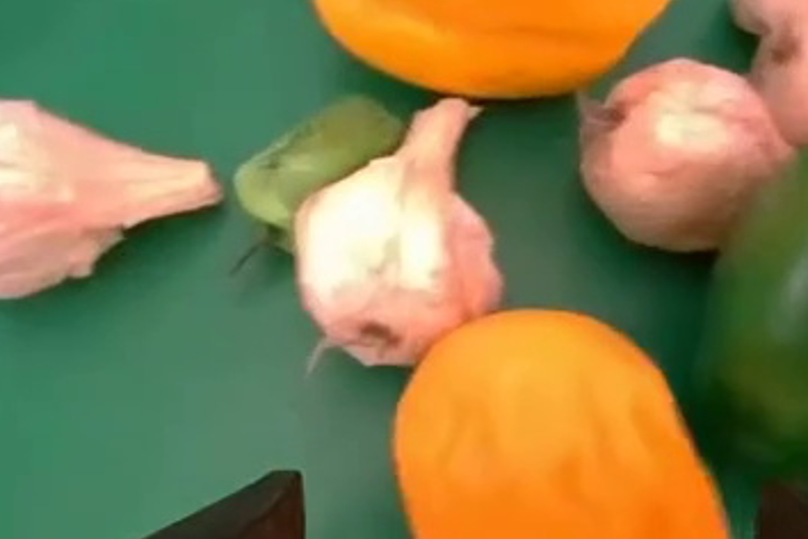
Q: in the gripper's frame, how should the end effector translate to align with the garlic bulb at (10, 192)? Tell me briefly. 0.098 metres left and 0.040 metres up, roughly.
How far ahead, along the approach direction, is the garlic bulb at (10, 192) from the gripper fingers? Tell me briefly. 0.057 metres.
